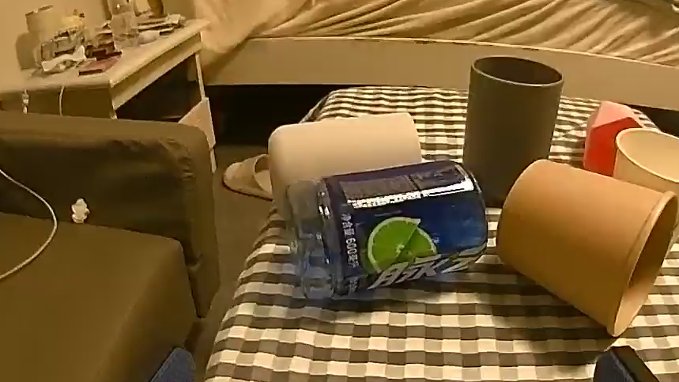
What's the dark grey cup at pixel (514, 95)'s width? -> 2.6 in.
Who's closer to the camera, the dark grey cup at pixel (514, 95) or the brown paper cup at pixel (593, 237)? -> The brown paper cup.
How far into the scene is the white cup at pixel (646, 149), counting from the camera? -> 12.1 in.
